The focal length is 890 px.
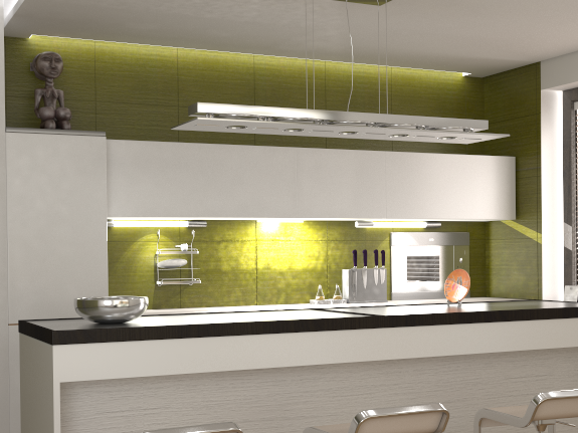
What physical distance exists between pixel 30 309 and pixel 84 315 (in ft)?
3.50

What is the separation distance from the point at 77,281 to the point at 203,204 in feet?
2.97

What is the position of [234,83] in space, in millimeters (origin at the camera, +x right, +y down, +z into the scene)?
(-345, -836, 5670)

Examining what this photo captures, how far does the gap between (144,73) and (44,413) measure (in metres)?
2.58

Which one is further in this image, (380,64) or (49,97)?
(380,64)

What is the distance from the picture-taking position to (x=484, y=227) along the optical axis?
6.55 m

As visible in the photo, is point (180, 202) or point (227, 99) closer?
point (180, 202)

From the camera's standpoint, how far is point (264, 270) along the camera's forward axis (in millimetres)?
5714

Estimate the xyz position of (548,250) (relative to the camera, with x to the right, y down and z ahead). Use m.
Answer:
(1.72, 0.23, 6.08)

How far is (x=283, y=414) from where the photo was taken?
12.9 feet

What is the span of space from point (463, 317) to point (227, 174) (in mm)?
1757

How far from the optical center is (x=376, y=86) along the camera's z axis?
6168 mm

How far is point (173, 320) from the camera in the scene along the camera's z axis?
3.79 metres

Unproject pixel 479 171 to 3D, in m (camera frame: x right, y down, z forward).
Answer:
(1.28, -0.30, 6.13)

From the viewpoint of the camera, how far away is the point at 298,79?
5.89 metres

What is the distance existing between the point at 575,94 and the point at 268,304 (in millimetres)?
2439

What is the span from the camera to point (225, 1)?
4.47 m

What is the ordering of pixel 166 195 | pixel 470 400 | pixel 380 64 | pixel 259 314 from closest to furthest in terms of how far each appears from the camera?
pixel 259 314, pixel 470 400, pixel 166 195, pixel 380 64

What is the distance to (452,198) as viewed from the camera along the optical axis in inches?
237

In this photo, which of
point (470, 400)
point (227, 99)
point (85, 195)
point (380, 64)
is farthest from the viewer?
point (380, 64)

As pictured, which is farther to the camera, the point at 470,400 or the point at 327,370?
the point at 470,400

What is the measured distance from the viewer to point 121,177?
4.95m

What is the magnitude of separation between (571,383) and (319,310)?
1.42m
